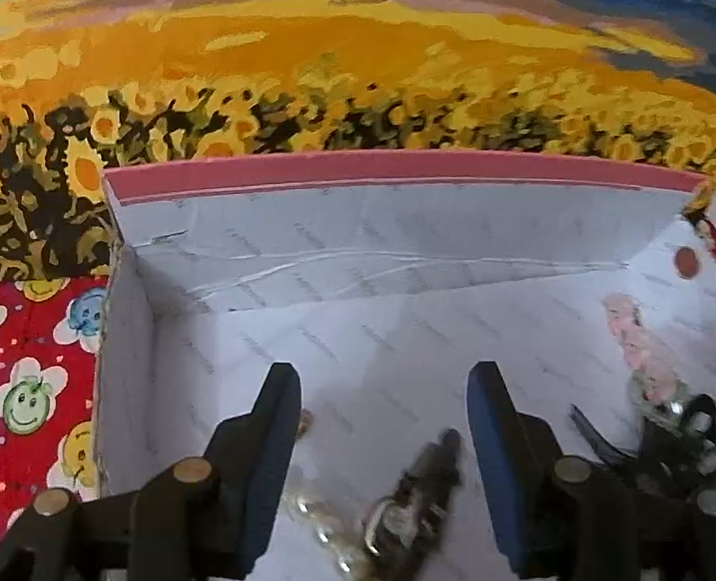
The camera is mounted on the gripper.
Camera distance of the spot at (187,307)? Round it. Answer in a sentence.
The spot at (187,307) appears at a camera distance of 22 cm.
Estimate the real-world distance between the spot at (254,503) and the spot at (592,441). Round it. Answer in a sentence.
The spot at (592,441) lies at a distance from the spot at (254,503) of about 17 cm.
What's the depth of the spot at (254,503) in this frame? Round it. Answer in a sentence.
From where the picture was taken, the spot at (254,503) is about 8 cm away.
What's the front-to-back distance from the spot at (99,55) to the spot at (596,99), relative to the camera? Round it. Answer in a sentence.
Seen from the camera, the spot at (596,99) lies further off than the spot at (99,55) by about 6 cm.
How far does the spot at (207,277) lie from the point of view of this shot? Round it. Answer in a sentence.
From where the picture was taken, the spot at (207,277) is about 20 cm away.
